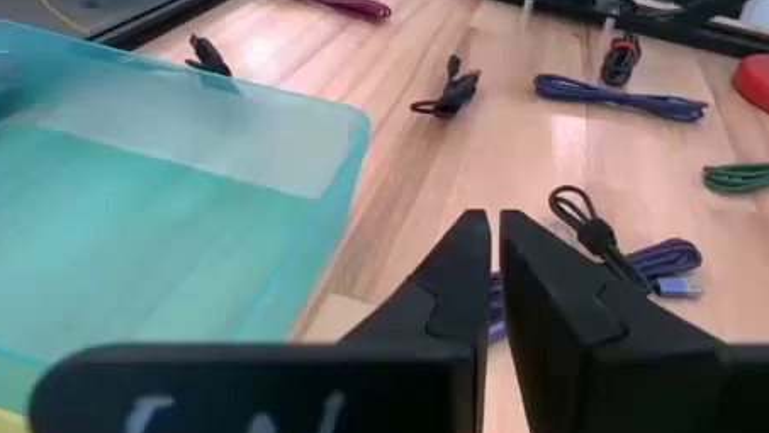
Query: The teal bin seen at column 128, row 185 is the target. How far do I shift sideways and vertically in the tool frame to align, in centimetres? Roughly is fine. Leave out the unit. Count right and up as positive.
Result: [-20, -8]
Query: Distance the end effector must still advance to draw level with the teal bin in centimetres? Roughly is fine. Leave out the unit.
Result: 20
